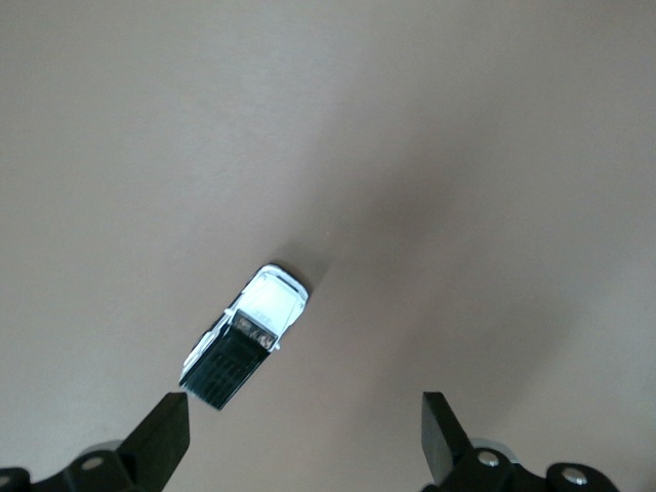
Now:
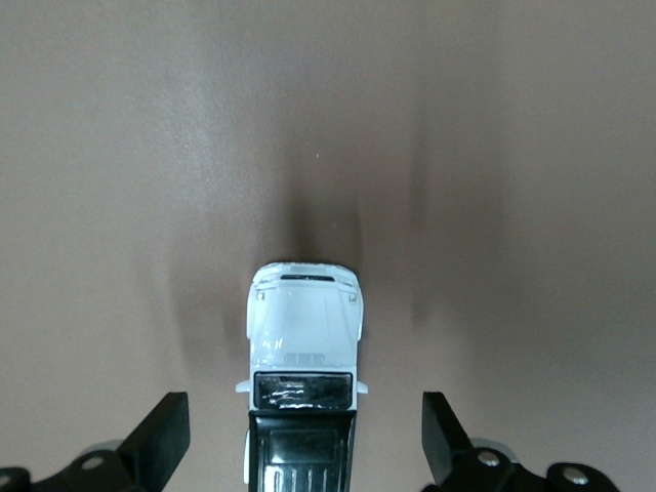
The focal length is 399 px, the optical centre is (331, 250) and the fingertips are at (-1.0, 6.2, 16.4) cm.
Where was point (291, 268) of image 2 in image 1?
[283, 275]
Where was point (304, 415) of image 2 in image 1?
[247, 340]
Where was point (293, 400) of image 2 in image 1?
[247, 331]
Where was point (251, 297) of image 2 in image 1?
[258, 275]
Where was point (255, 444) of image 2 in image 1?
[219, 339]
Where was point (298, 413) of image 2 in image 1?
[245, 337]
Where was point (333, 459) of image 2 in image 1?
[246, 366]
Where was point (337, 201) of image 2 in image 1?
[323, 258]
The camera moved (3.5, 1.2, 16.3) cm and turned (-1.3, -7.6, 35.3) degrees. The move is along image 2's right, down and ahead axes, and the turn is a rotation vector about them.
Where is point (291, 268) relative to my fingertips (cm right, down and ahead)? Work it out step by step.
In image 1: (283, 275)
Lens distortion: small
Corrected for the turn = (283, 275) rotated by (1.3, 7.6, -35.3) degrees = (353, 274)
Disparity in x = 353 - 291 = 62 px
Pixels from centre = 353 - 331 = 22 px
Depth = (focal length · move right - pixels from centre · move ahead) / disparity = (399 · 3.5 - 22 · 16.3) / 62 = (1396.5 - 358.6) / 62 = 1037.9 / 62 = 16.7 cm
Right of the camera = (x - centre x) · depth / focal length = (291 - 331) · 16.7 / 399 = -1.7 cm
Down from the camera = (y - centre y) · depth / focal length = (268 - 250) · 16.7 / 399 = 0.8 cm
Offset = (right, down, depth) - fingertips = (-1.7, 0.8, 16.7) - (-1.0, 6.2, 16.4) = (-0.7, -5.4, 0.3) cm
Is that point where the fingertips would close? no
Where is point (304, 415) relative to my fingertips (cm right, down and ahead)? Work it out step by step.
In image 1: (247, 340)
Lens distortion: small
Corrected for the turn = (247, 340) rotated by (1.3, 7.6, -35.3) degrees = (361, 346)
Disparity in y = 346 - 415 = -69 px
Pixels from centre = 346 - 250 = 96 px
Depth = (focal length · move down - pixels from centre · move ahead) / disparity = (399 · 1.2 - 96 · 16.3) / (-69) = (478.8 - 1564.8) / (-69) = -1086 / (-69) = 15.7 cm
Right of the camera = (x - centre x) · depth / focal length = (304 - 331) · 15.7 / 399 = -1.1 cm
Down from the camera = (y - centre y) · depth / focal length = (415 - 250) · 15.7 / 399 = 6.5 cm
Offset = (right, down, depth) - fingertips = (-1.1, 6.5, 15.7) - (-1.0, 6.2, 16.4) = (-0.1, 0.3, -0.7) cm
Is that point where the fingertips would close? yes
